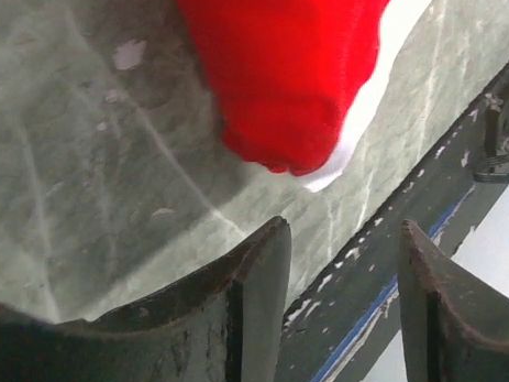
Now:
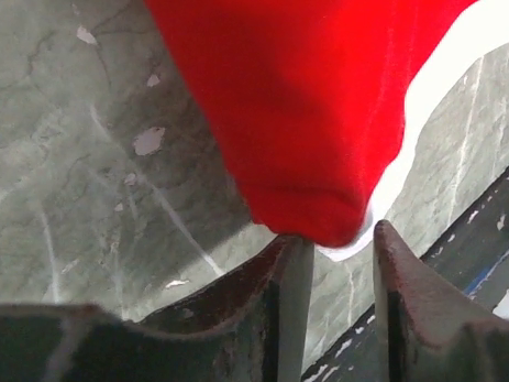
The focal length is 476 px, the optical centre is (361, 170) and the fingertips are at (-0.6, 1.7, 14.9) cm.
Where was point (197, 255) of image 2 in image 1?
[182, 182]
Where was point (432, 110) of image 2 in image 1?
[404, 39]
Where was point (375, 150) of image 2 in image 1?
[352, 69]
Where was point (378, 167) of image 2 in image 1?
[353, 87]
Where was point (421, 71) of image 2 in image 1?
out of view
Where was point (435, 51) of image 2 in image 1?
out of view
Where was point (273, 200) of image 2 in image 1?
[253, 118]
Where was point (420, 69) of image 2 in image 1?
out of view
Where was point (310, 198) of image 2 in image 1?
[290, 115]
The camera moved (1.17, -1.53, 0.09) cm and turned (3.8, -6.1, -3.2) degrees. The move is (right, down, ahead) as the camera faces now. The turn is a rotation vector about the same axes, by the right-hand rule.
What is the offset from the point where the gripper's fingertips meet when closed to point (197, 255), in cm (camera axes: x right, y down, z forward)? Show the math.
Same point in image 1: (182, 182)
Lens distortion: small
With the camera's turn undone = (182, 182) rotated by (-3.8, 6.1, 3.2) degrees = (236, 204)
Parallax in y = 204 − 255 = -51 px
Pixels from centre = 204 − 170 = 34 px
Depth = (focal length × move down − pixels from centre × move ahead) / parallax = (476 × (-1.53) − 34 × 0.09) / (-51) = (-728.28 − 3.06) / (-51) = -731.34 / (-51) = 14.3 cm
Right of the camera = (x − centre x) × depth / focal length = (197 − 361) × 14.3 / 476 = -4.9 cm
Down from the camera = (y − centre y) × depth / focal length = (255 − 170) × 14.3 / 476 = 2.6 cm
Offset = (right, down, depth) − fingertips = (-4.9, 2.6, 14.3) − (-0.6, 1.7, 14.9) = (-4.3, 0.9, -0.6) cm
Between the fingers? maybe
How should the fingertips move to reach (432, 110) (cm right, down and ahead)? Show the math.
Same point in image 1: (404, 39)
Lens distortion: small
With the camera's turn undone = (404, 39) rotated by (-3.8, 6.1, 3.2) degrees = (461, 75)
Parallax in y = 75 − 110 = -35 px
Pixels from centre = 75 − 170 = -95 px
Depth = (focal length × move down − pixels from centre × move ahead) / parallax = (476 × (-1.53) − (-95) × 0.09) / (-35) = (-728.28 − (-8.55)) / (-35) = -719.73 / (-35) = 20.6 cm
Right of the camera = (x − centre x) × depth / focal length = (432 − 361) × 20.6 / 476 = 3.1 cm
Down from the camera = (y − centre y) × depth / focal length = (110 − 170) × 20.6 / 476 = -2.6 cm
Offset = (right, down, depth) − fingertips = (3.1, -2.6, 20.6) − (-0.6, 1.7, 14.9) = (3.7, -4.3, 5.7) cm
Between the fingers? no
